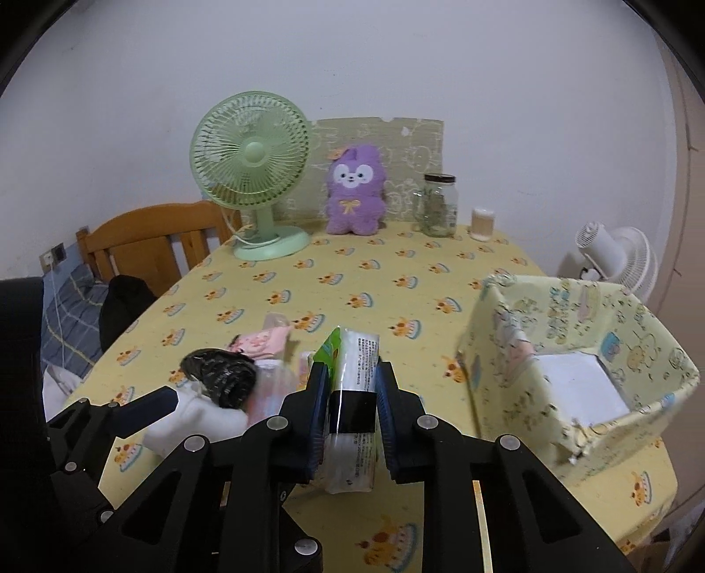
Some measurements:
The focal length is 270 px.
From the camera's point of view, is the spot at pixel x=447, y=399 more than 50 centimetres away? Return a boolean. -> False
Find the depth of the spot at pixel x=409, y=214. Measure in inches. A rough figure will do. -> It's 26 inches away.
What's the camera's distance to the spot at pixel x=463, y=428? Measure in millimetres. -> Depth: 190 millimetres.
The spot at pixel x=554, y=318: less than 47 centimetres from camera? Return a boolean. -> True
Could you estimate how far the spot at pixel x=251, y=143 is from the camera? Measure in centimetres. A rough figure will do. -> I'd say 36 centimetres.
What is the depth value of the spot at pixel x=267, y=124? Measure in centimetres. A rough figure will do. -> It's 36 centimetres away.
